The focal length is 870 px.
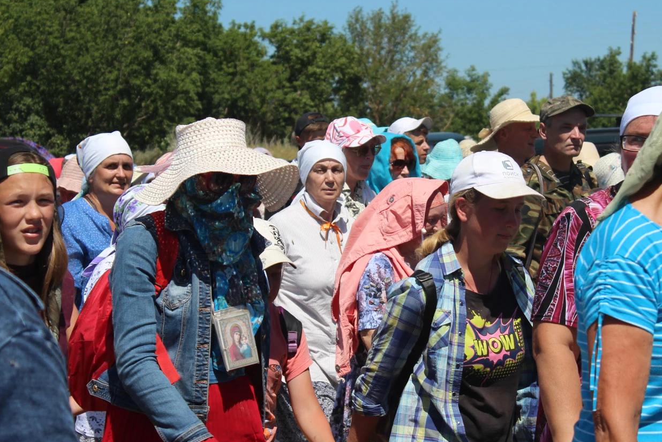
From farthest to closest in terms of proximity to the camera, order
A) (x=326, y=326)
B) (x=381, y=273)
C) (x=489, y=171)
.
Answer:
(x=326, y=326)
(x=381, y=273)
(x=489, y=171)

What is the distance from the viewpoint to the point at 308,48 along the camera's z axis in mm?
51122

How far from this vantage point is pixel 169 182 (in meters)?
3.24

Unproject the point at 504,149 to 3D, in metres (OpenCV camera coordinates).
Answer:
(1.24, -0.51, 6.22)

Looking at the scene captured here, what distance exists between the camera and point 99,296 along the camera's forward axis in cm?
319

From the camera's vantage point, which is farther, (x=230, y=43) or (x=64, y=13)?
(x=230, y=43)

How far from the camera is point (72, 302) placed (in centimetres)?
412

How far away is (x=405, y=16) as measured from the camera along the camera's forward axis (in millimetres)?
52615

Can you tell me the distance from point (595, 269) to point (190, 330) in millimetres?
1478

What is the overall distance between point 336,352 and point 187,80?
124ft

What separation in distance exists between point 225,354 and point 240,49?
50486 millimetres

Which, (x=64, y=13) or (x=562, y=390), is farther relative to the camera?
(x=64, y=13)

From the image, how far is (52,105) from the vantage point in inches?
1504

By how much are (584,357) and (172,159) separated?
180 cm

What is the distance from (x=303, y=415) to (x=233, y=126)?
4.08 feet

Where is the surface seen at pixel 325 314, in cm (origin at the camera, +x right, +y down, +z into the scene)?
(-3, 58, 544)

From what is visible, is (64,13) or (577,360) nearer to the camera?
(577,360)

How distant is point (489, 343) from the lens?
3.36m

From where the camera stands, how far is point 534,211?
4747 millimetres

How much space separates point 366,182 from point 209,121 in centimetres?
395

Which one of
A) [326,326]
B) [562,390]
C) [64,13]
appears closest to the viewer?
[562,390]

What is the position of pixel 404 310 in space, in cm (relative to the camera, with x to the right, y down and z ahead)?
(28, 34, 330)

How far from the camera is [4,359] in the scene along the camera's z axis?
1338mm
